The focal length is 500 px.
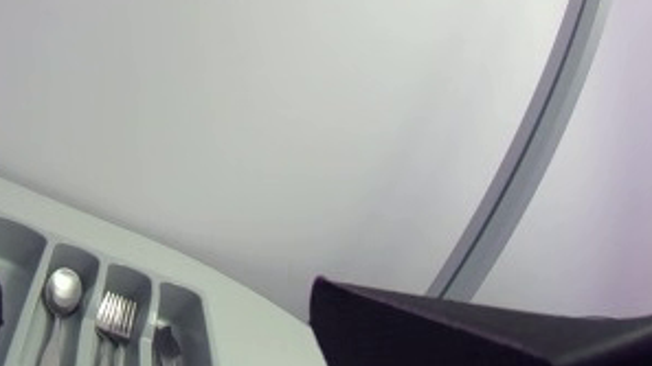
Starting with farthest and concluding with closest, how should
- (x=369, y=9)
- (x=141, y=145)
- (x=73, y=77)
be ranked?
(x=369, y=9)
(x=141, y=145)
(x=73, y=77)

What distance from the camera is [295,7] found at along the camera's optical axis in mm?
756

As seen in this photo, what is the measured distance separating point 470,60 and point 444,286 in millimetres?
414

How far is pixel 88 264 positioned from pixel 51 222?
17.7 centimetres

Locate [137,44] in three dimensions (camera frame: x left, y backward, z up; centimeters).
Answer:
(27.5, -68.8, 20.9)

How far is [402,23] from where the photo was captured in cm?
82.9

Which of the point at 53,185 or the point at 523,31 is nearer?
the point at 53,185

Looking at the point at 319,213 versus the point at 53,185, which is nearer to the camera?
the point at 53,185

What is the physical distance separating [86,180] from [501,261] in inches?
34.60

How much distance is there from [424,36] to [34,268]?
2.353 feet

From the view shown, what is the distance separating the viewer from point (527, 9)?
0.917 metres

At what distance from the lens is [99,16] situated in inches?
25.71

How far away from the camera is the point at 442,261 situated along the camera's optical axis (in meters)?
1.038

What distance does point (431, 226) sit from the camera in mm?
995

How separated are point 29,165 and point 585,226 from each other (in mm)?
1239

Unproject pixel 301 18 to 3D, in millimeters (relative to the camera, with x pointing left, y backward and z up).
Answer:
(29, -765, 258)

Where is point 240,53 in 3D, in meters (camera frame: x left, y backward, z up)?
(0.127, -0.749, 0.201)

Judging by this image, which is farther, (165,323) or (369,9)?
(369,9)

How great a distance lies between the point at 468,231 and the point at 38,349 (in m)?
0.610

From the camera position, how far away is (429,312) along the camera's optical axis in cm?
7.3

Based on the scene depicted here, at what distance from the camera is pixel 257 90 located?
0.779 m

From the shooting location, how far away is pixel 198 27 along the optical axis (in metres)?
0.713

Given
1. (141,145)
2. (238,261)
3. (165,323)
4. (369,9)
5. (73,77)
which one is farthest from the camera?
(238,261)
